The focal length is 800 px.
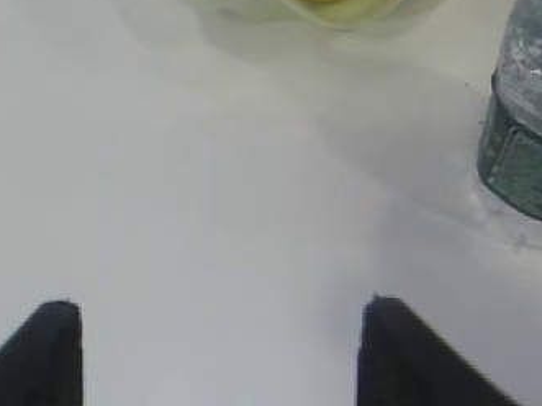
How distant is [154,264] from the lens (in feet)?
1.146

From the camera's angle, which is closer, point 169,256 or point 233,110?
point 169,256

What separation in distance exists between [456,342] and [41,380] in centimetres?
25.2

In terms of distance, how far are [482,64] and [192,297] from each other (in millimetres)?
172

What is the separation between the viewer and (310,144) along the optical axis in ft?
1.214

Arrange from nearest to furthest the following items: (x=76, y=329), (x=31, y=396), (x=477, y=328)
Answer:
(x=31, y=396), (x=76, y=329), (x=477, y=328)

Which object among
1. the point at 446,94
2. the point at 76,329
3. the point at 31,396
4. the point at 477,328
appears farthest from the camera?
the point at 446,94

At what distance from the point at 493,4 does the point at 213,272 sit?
19.0 cm

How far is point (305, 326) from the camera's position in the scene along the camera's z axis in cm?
33.1

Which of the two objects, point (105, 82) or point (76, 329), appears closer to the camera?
point (76, 329)

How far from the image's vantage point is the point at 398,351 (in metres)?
0.103

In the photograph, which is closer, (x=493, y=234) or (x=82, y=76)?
(x=493, y=234)

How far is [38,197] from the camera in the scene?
37.0 cm

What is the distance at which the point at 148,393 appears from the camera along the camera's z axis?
324 mm

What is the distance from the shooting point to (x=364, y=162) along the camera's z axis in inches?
14.29

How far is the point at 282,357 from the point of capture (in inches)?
12.84

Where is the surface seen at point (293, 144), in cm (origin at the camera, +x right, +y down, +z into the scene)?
(1.1, -2.7, 37.1)

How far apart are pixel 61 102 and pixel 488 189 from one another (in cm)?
20.7

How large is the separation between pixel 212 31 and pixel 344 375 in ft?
0.607

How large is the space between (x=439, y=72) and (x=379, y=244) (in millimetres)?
93

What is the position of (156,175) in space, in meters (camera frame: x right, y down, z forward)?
(-0.053, -0.012, 0.370)

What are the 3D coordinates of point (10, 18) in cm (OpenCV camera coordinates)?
(-14.1, -10.0, 42.3)

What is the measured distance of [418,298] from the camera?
0.333 meters
